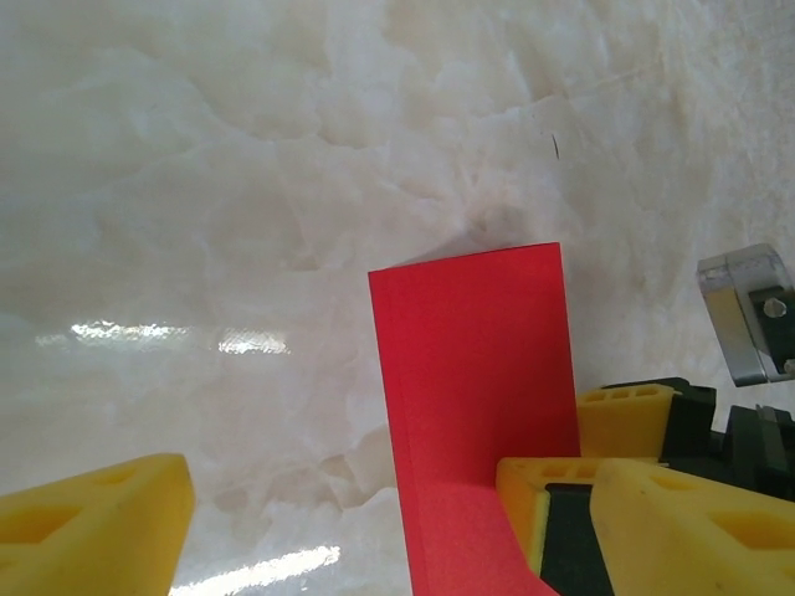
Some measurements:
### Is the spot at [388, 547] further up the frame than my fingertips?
No

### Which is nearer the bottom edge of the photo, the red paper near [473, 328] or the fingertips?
The fingertips

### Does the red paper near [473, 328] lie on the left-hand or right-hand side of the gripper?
Right

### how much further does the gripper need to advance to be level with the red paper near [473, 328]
Around 90 millimetres

